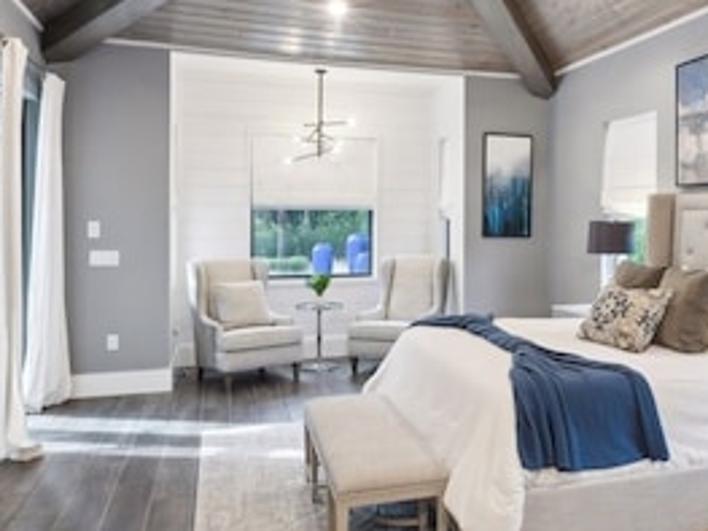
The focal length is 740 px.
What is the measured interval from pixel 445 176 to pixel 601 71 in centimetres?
219

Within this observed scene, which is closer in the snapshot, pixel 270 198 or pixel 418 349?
pixel 418 349

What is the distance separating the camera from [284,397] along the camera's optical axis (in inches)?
250

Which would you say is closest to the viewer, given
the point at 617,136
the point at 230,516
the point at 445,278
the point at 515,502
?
the point at 515,502

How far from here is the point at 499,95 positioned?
23.0 ft

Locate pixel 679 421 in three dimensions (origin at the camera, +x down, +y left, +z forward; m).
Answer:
(0.65, -1.35, 2.90)

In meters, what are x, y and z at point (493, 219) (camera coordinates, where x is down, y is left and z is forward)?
(-0.45, -1.38, 7.04)

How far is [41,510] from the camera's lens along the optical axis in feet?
13.5

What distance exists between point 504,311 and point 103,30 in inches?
160

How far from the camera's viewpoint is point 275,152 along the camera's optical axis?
7.96 meters

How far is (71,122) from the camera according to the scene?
643 centimetres

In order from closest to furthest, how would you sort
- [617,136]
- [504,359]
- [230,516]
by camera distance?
[504,359] → [230,516] → [617,136]

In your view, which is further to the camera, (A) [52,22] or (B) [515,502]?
(A) [52,22]

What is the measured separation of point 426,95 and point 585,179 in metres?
2.45

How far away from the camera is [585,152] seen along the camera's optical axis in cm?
637

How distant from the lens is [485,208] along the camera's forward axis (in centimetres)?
704

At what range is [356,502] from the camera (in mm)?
2921

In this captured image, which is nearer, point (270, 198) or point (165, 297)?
point (165, 297)

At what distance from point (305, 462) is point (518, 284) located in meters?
3.39

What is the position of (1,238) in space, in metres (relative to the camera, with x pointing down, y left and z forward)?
(-0.17, 1.93, 4.84)

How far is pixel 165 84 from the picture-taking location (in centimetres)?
652

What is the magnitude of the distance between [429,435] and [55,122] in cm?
412

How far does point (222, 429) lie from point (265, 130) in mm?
3512
